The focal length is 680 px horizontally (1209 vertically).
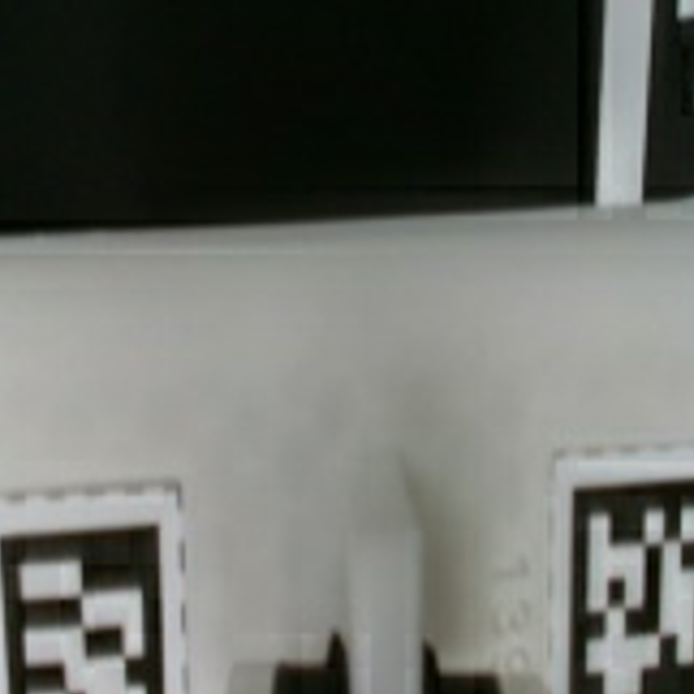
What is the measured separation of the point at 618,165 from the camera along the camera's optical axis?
0.508ft

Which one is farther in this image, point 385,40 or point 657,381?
point 385,40

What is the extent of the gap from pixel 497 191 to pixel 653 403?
0.051 metres

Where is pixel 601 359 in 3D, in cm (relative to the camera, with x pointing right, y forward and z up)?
(4.0, 10.8, -0.1)

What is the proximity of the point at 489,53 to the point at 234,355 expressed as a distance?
0.071 metres

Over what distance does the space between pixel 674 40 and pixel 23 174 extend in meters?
0.138

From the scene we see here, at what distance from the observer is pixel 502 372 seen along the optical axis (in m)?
0.107

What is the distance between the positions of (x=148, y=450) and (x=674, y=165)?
0.122 meters

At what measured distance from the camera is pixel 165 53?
0.134 m

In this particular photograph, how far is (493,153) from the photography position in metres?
0.149

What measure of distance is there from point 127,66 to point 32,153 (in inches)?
0.83

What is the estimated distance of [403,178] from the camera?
148mm

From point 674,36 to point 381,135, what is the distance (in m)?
0.066

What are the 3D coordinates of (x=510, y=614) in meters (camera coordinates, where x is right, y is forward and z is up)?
(0.027, 0.111, -0.024)

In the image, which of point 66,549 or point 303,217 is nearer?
point 66,549

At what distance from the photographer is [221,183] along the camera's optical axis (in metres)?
0.142

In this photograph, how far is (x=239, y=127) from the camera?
140 millimetres

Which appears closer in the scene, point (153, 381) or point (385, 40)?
point (153, 381)

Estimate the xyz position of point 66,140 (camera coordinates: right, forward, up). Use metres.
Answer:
(-0.056, 0.135, 0.023)

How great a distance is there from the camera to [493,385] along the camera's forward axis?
10.7cm

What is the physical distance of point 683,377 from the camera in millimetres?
109
